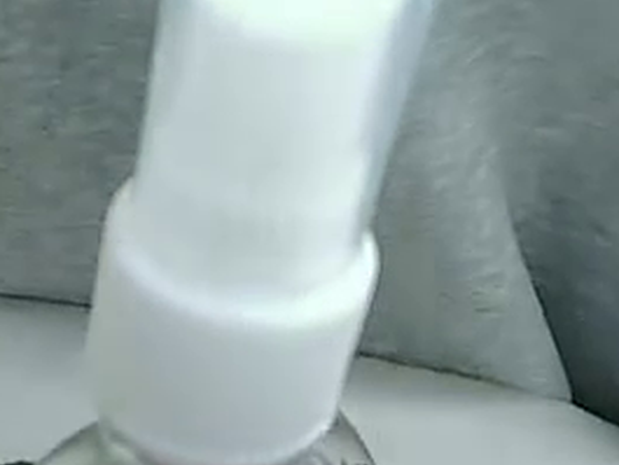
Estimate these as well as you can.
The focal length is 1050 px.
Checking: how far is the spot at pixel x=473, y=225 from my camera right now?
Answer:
34.6 cm
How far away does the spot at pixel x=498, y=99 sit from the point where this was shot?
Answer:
30.1 cm
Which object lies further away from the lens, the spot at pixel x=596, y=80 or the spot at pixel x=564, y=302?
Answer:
the spot at pixel x=564, y=302
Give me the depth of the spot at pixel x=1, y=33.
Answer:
30.2 cm
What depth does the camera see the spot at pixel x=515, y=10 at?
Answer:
27.6 cm
